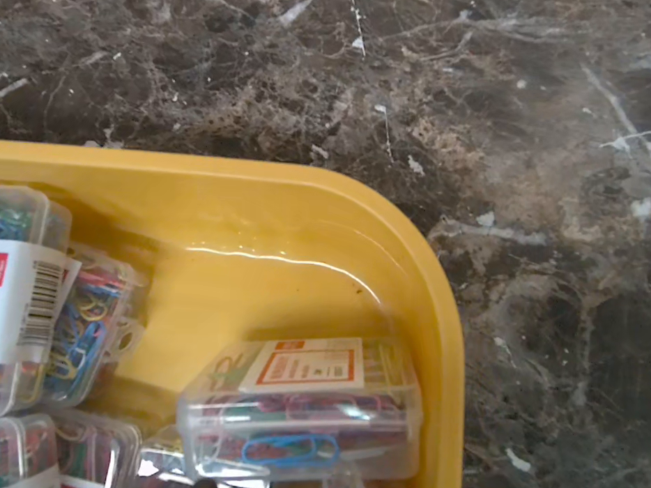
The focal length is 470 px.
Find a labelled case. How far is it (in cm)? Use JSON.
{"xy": [290, 408], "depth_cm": 13.1}
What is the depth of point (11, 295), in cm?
14.6
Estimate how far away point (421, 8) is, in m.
0.21
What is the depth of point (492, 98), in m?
0.20
